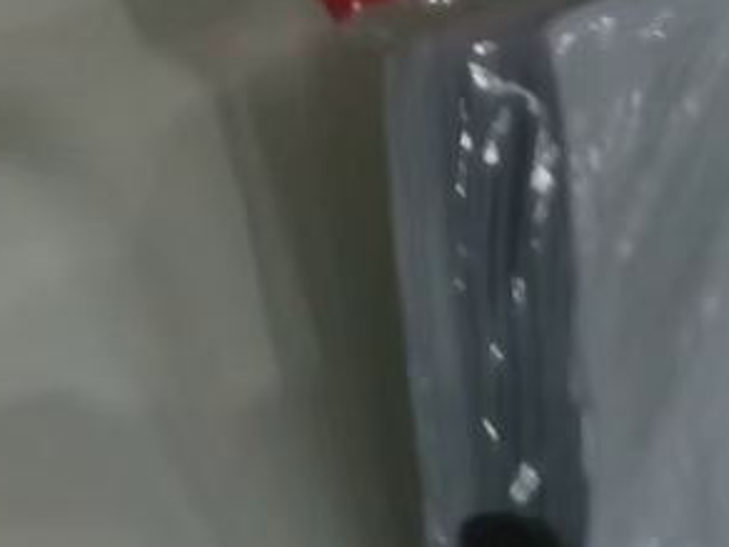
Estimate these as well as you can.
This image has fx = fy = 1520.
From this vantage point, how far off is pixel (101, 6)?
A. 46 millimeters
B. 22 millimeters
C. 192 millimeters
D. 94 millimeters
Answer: C.
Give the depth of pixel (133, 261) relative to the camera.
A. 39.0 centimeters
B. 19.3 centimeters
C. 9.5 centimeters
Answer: B.
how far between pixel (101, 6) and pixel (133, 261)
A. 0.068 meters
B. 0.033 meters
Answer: B.
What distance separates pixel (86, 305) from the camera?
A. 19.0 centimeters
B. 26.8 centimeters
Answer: A.
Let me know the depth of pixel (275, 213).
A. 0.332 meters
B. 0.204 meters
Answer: B.
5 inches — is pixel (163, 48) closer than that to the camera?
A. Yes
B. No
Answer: B.
